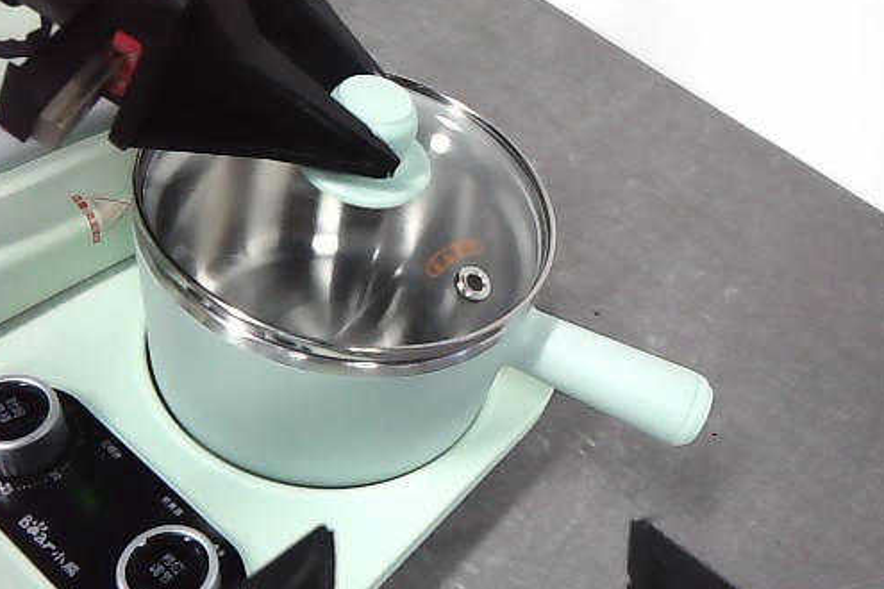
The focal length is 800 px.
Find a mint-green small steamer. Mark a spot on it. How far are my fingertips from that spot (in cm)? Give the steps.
Where the fingertips would meet: pixel (486, 551), depth ≈ 12.3 cm
Mint-green small steamer: pixel (336, 316), depth ≈ 32.5 cm
Forward = object depth − fingertip depth = 32.5 − 12.3 = 20.2 cm
Right of the fingertips ≈ -5.9 cm
Down from the fingertips ≈ -4.6 cm
Distance = √(forward² + right² + down²) = √(20.2² + (-5.9)² + (-4.6)²) = 21.5 cm
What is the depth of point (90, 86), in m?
0.239
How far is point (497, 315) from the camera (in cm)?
30.8
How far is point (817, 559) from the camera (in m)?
0.437
